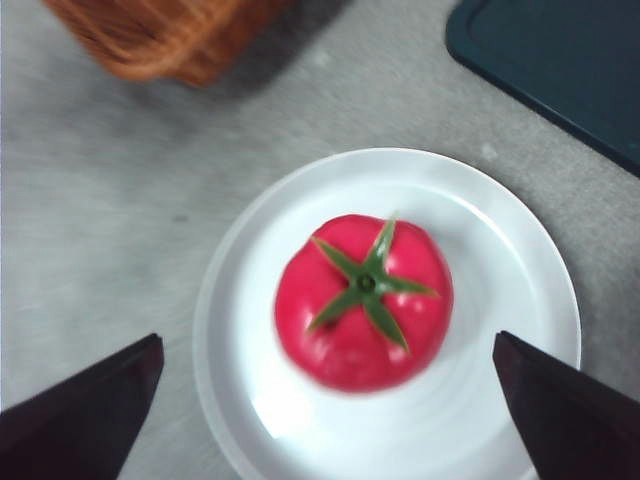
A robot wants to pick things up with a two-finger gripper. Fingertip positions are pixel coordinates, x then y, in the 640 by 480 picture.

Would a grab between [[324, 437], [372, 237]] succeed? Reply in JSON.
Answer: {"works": false, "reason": "finger_hits_object"}

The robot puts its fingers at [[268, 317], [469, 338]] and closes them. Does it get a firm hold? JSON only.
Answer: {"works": true}

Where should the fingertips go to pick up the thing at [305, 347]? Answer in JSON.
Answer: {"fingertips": [[297, 379], [432, 229]]}

